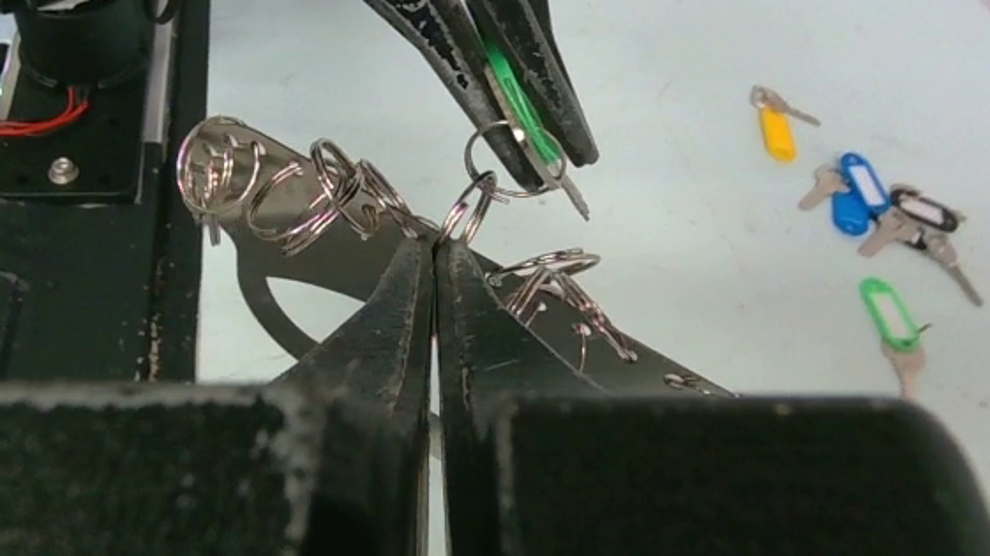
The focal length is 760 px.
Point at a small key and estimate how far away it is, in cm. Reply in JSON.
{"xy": [939, 244], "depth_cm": 49.3}
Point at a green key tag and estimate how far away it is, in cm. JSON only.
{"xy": [886, 309], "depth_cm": 45.2}
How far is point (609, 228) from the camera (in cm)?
45.3
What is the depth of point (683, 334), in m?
0.417
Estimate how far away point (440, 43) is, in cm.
13.0
